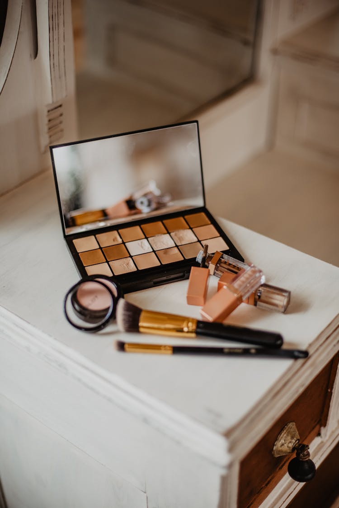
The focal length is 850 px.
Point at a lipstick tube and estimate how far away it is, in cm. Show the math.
Pixel: (232, 269)
Endpoints: (199, 253), (286, 307)
Size in pixels = √((286 - 199)² + (307 - 253)²) = 102 px
Physical size ≈ 9.8 cm
Distance from the camera = focal length × physical size / size in pixels = 850 × 9.8 / 102 = 81.7 cm
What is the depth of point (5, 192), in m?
0.979
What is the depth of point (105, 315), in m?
0.780
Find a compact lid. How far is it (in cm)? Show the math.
Pixel: (127, 176)
Endpoints: (57, 193), (200, 159)
Size in pixels = √((200 - 57)² + (193 - 159)²) = 147 px
Physical size ≈ 15.9 cm
Distance from the camera = focal length × physical size / size in pixels = 850 × 15.9 / 147 = 91.9 cm
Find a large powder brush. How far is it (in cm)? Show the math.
Pixel: (188, 327)
Endpoints: (116, 315), (282, 342)
Size in pixels = √((282 - 116)² + (342 - 315)²) = 168 px
Physical size ≈ 15.2 cm
Distance from the camera = focal length × physical size / size in pixels = 850 × 15.2 / 168 = 76.9 cm
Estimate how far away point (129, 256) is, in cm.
85.1
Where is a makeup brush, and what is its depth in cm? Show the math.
Pixel: (211, 351)
Endpoints: (116, 346), (307, 354)
Size in pixels = √((307 - 116)² + (354 - 346)²) = 191 px
Physical size ≈ 16.9 cm
Distance from the camera = focal length × physical size / size in pixels = 850 × 16.9 / 191 = 75.2 cm
